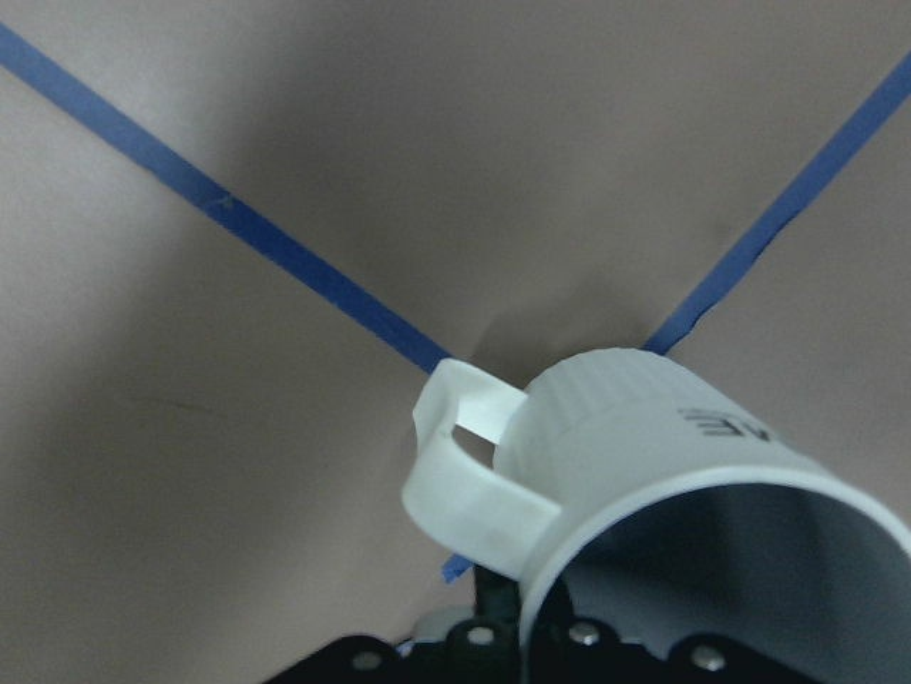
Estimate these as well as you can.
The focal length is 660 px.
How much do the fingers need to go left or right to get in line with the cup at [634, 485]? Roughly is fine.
Centering the tool tip on the cup at [634, 485] calls for a sideways translation of 2 centimeters right.

